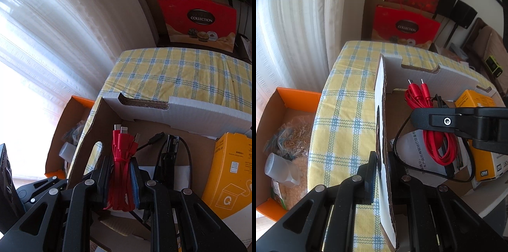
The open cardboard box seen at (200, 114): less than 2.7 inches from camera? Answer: No.
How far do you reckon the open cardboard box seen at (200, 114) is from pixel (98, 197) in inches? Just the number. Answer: 4.3
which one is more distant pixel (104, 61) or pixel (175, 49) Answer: pixel (104, 61)
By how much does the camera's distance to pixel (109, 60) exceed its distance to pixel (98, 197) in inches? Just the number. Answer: 9.4
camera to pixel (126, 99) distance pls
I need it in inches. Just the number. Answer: 5.3
